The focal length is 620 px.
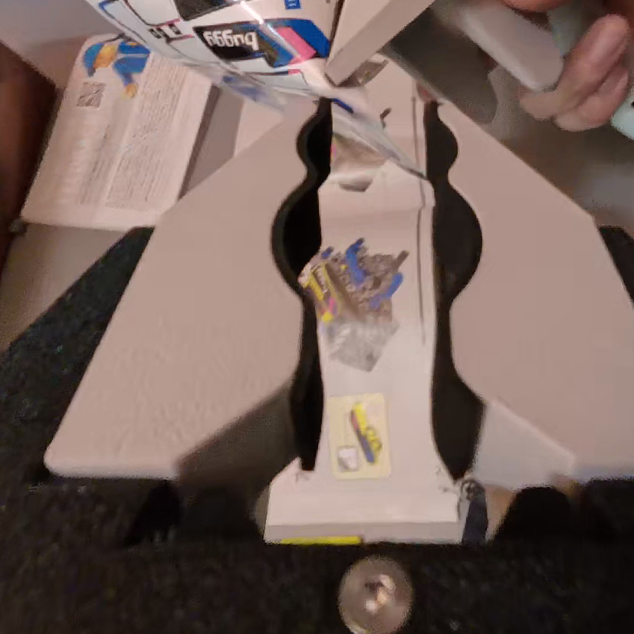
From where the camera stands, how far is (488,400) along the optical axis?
7.2 centimetres

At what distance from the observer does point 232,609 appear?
57mm

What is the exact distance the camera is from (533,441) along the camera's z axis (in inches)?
2.71

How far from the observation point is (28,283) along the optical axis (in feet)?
1.22

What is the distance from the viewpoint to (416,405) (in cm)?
26.5

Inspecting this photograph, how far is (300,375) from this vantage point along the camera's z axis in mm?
76

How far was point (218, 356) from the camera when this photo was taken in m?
0.08

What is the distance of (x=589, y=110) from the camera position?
20.3 cm

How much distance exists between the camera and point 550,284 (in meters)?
0.08
